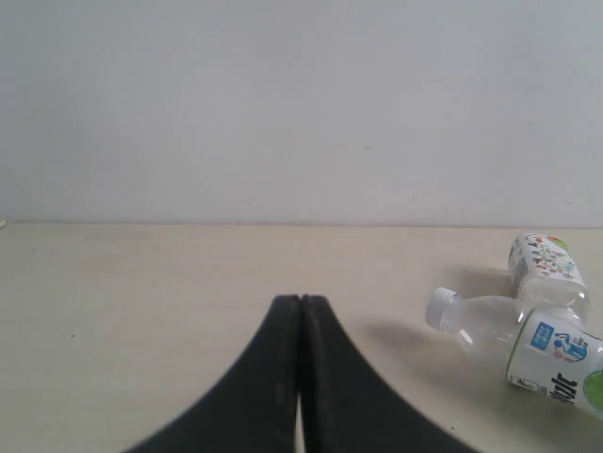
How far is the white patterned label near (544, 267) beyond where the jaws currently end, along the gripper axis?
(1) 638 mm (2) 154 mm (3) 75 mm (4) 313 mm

(4) 313 mm

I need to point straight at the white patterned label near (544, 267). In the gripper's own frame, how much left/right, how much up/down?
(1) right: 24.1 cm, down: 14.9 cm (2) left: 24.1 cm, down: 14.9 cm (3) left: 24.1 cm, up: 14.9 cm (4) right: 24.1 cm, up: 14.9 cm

(1) right: 24.1 cm, down: 14.9 cm

